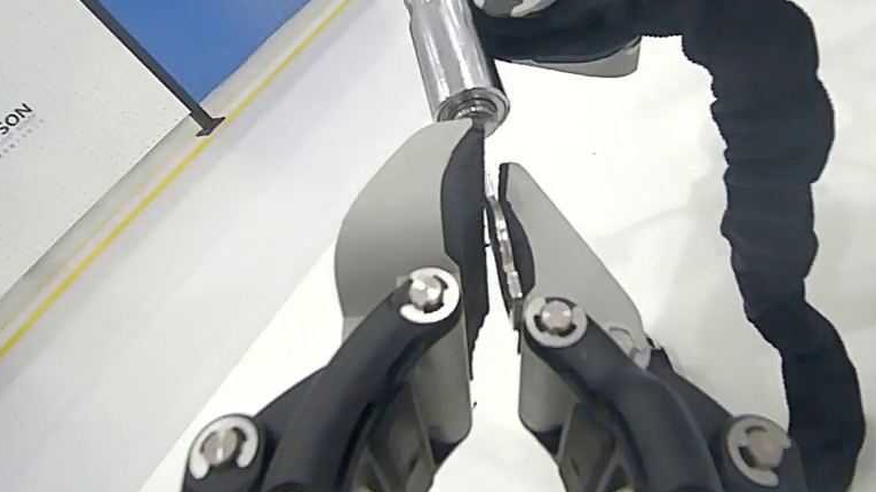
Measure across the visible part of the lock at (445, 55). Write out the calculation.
Physical size: about 1.7 cm
Edge pixels: (418, 66), (479, 42)
Size in pixels = sqrt((479 - 418)^2 + (66 - 42)^2) = 66 px
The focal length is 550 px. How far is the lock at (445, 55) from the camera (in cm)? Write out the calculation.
Distance = focal length * physical size / size in pixels = 550 * 1.7 / 66 = 14.2 cm
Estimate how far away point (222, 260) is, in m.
1.912
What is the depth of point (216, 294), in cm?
177.9
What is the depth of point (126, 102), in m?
2.722
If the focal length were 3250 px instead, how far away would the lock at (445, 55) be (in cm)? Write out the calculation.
Distance = focal length * physical size / size in pixels = 3250 * 1.7 / 66 = 83.7 cm
